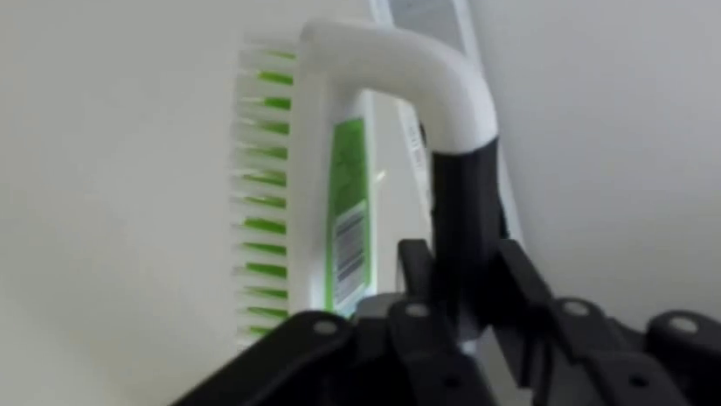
the spot at (75,32) camera distance (mm) ... 320
the spot at (210,288)/the spot at (608,190) closer to camera ... spot at (210,288)
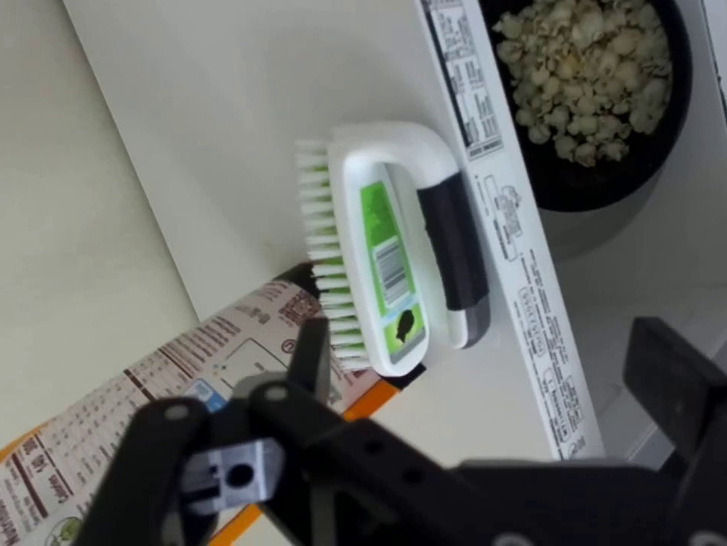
the spot at (232,262) camera distance (mm) ... 377
the spot at (321,361)/the spot at (400,322) closer to camera ... spot at (321,361)
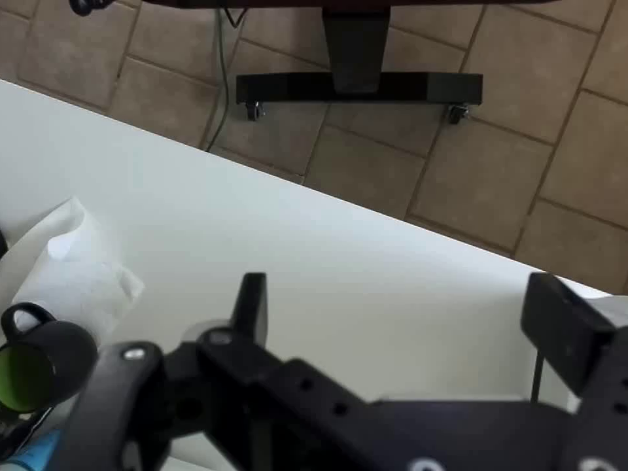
the spot at (496,48) camera distance (mm) ... 1278
the spot at (326,423)/the spot at (123,61) closer to camera ... spot at (326,423)
